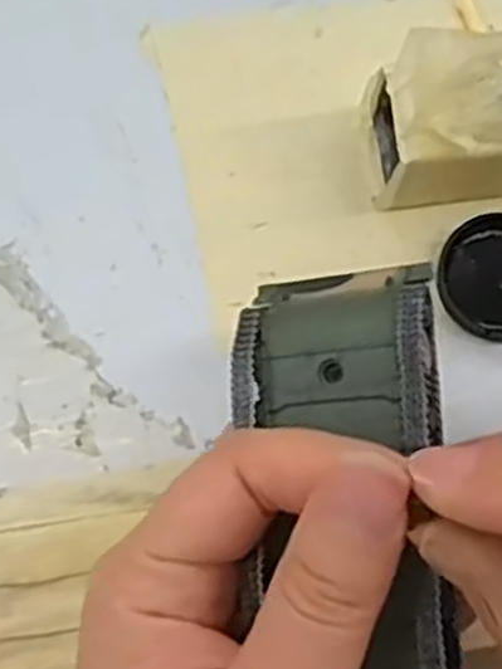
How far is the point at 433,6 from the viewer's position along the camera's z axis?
11.56 inches

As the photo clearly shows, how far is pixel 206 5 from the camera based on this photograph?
29.3cm

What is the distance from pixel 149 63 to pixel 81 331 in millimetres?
87

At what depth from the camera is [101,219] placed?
10.74 inches

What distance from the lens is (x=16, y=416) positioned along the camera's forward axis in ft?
0.84

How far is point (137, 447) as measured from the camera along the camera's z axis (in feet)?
0.84

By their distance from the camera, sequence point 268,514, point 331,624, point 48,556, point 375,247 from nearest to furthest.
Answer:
point 331,624 < point 268,514 < point 48,556 < point 375,247

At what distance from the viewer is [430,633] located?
0.19 meters

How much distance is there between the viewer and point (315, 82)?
0.29 metres

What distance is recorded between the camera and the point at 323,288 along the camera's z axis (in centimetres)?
22.3

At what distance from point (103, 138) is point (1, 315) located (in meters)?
0.06

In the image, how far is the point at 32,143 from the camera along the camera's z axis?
27.8 cm

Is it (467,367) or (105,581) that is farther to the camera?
(467,367)

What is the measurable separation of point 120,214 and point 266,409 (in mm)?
90

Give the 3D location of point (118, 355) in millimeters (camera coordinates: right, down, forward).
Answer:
(-37, 6, 263)

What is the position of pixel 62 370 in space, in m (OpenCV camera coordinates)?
(-0.053, 0.010, 0.261)

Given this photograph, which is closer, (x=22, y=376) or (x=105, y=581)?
(x=105, y=581)

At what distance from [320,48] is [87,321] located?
0.11 m

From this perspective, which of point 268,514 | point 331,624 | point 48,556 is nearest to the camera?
point 331,624

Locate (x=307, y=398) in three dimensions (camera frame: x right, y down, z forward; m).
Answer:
(0.013, 0.014, 0.211)

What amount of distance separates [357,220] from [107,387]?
0.09 metres

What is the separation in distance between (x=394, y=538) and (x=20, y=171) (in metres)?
0.17

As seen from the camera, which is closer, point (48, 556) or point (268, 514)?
point (268, 514)
